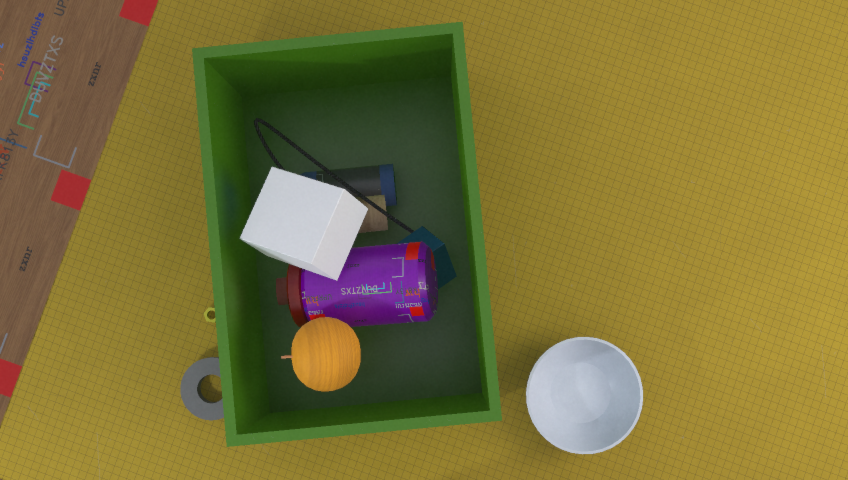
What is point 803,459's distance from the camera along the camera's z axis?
4.362 ft

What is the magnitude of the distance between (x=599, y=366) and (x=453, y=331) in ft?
0.55

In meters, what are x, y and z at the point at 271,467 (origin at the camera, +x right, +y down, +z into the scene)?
(-0.171, 0.255, 1.338)

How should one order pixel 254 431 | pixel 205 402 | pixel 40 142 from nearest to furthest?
pixel 254 431
pixel 205 402
pixel 40 142

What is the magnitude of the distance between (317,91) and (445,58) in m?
0.18

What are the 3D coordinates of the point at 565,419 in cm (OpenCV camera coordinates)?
(15.8, 20.0, 133.1)

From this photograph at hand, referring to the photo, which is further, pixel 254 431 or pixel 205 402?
pixel 205 402

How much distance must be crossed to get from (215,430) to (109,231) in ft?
0.84

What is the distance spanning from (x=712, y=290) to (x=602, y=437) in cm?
20.7

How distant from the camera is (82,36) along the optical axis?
7.066 feet

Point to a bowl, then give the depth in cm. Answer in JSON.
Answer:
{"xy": [584, 395], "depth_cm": 133.3}

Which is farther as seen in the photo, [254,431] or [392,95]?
[392,95]

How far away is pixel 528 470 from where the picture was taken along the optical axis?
4.375ft

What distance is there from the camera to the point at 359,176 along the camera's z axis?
51.40 inches

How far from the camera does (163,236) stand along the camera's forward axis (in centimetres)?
135.3

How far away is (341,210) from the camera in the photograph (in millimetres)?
1124

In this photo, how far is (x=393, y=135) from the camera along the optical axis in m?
1.35

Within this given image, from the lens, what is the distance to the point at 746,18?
53.37 inches
